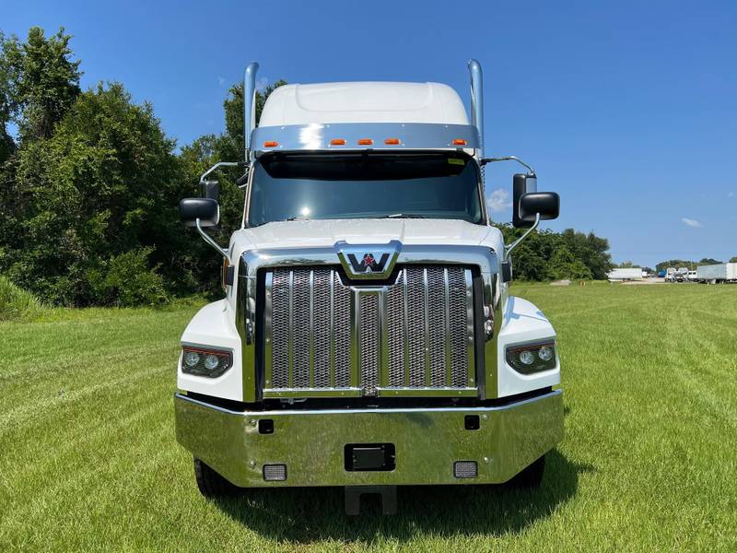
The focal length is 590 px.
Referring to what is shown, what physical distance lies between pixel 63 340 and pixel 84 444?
30.7ft

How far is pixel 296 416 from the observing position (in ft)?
10.9

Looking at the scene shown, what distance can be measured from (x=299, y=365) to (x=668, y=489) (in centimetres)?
285

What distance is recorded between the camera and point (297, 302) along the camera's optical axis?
3.39 m

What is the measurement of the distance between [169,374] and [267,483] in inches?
254

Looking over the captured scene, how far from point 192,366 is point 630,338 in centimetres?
1222

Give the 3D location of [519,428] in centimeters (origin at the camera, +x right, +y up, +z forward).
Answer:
(88, -89, 345)

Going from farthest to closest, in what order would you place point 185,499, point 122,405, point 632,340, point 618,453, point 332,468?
point 632,340 > point 122,405 > point 618,453 > point 185,499 > point 332,468

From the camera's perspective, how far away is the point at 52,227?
26906 mm

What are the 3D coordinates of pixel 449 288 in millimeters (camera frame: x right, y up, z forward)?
(466, -67, 3400)

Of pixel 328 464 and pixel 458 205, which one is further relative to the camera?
pixel 458 205

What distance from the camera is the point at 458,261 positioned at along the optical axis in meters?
3.40

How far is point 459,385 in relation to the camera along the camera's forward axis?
135 inches

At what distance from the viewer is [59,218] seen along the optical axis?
2678 cm

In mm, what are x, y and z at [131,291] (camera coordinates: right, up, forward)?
(-11119, -712, 27594)

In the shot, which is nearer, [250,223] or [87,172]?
[250,223]

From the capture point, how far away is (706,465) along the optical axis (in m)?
4.70

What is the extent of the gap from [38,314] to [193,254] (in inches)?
660

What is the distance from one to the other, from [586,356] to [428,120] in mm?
7042

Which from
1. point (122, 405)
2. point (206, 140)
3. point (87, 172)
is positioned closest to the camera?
point (122, 405)

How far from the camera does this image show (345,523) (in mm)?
3828

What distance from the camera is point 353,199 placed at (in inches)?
188

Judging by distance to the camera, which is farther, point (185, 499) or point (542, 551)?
point (185, 499)
